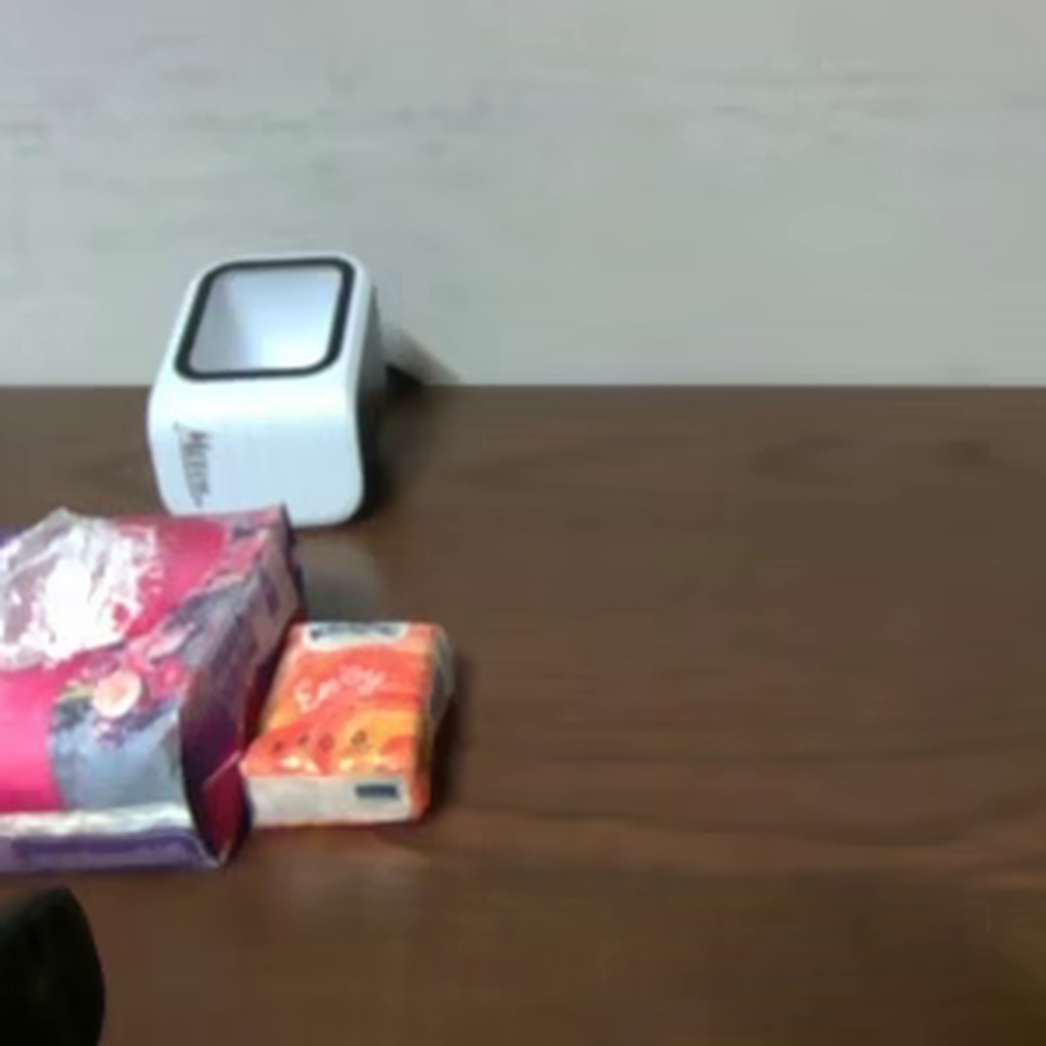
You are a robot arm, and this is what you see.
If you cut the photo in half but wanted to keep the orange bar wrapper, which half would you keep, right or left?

Left.

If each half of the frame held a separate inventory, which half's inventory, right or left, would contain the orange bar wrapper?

Left.

